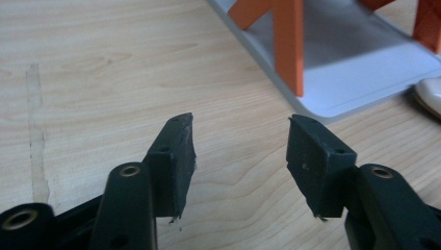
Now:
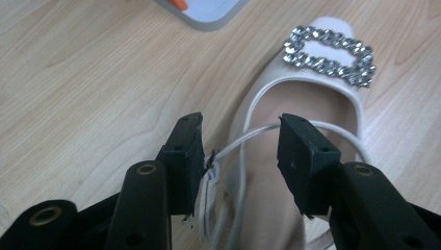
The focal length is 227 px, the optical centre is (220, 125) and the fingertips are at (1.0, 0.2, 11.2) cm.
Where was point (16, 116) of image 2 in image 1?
[112, 110]
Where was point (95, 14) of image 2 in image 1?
[217, 66]
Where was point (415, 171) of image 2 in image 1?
out of view
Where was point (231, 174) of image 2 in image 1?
out of view
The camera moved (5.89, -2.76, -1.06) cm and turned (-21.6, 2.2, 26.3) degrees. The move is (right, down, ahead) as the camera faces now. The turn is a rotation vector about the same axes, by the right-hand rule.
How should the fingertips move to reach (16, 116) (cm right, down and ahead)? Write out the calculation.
Match in image 1: (112, 110)
Lens distortion: small
Corrected for the turn = (112, 110) rotated by (21.6, -2.2, -26.3) degrees = (79, 78)
Disparity in x = 79 − 16 = 63 px
Pixels from centre = 79 − 220 = -141 px
Depth = (focal length × move right − pixels from centre × move ahead) ÷ disparity = (227 × 5.89 − (-141) × (-1.06)) ÷ 63 = (1337.03 − 149.46) ÷ 63 = 1187.57 ÷ 63 = 18.9 cm
Right of the camera ≈ -17.3 cm
Down from the camera ≈ -0.8 cm
Offset = (right, down, depth) − fingertips = (-17.3, -0.8, 18.9) − (1.0, 0.2, 11.2) = (-18.3, -1.0, 7.7) cm
Would closing now pinch that exact spot? no
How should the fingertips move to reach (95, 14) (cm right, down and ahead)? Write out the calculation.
Match in image 1: (217, 66)
Lens distortion: small
Corrected for the turn = (217, 66) rotated by (21.6, -2.2, -26.3) degrees = (154, -26)
Disparity in x = 154 − 95 = 59 px
Pixels from centre = 154 − 220 = -66 px
Depth = (focal length × move right − pixels from centre × move ahead) ÷ disparity = (227 × 5.89 − (-66) × (-1.06)) ÷ 59 = (1337.03 − 69.96) ÷ 59 = 1267.07 ÷ 59 = 21.5 cm
Right of the camera ≈ -12.0 cm
Down from the camera ≈ -10.7 cm
Offset = (right, down, depth) − fingertips = (-12.0, -10.7, 21.5) − (1.0, 0.2, 11.2) = (-13.0, -10.9, 10.3) cm
Would closing now pinch that exact spot? no
